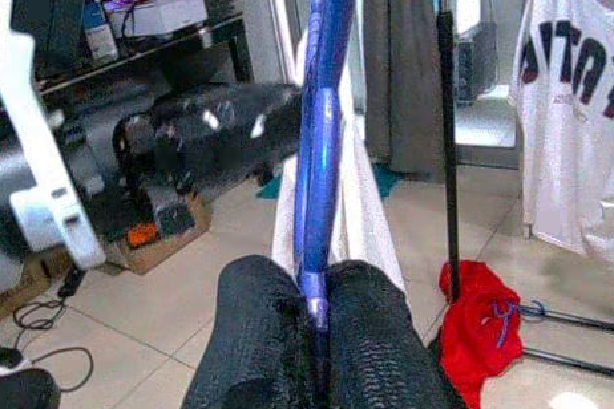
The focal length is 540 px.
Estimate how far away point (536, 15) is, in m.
0.914
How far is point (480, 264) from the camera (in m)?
1.284
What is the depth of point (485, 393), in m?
1.030
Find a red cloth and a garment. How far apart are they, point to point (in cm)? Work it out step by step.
Red cloth: pixel (481, 341), depth ≈ 108.4 cm
Garment: pixel (600, 80), depth ≈ 81.1 cm
Gap in the image plane ≈ 46.2 cm
Depth gap = 108.4 - 81.1 = 27.3 cm
Distance = √(gap in the image plane² + depth gap²) = √(46.2² + 27.3²) = 53.7 cm
